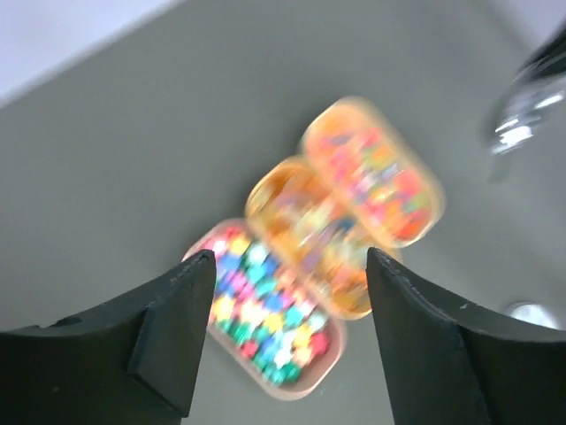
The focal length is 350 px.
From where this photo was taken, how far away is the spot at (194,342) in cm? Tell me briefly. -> Somewhere near 11.7 cm.
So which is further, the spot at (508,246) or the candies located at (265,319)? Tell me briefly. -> Probably the spot at (508,246).
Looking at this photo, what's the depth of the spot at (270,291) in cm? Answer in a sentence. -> It's roughly 37.8 cm from the lens.
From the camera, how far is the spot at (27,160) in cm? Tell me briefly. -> Roughly 36.7 cm from the viewpoint.
